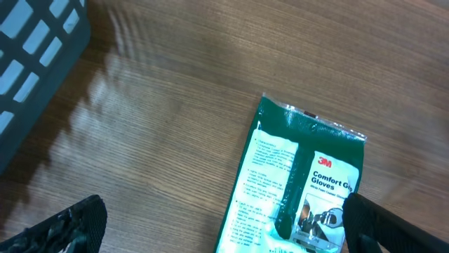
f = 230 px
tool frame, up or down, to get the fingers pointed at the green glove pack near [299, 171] down
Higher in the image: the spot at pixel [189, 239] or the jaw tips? the jaw tips
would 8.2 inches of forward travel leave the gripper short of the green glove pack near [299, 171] no
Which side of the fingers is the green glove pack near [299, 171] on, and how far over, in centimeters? right: 7.9 centimeters
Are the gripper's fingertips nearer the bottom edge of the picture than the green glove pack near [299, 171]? yes
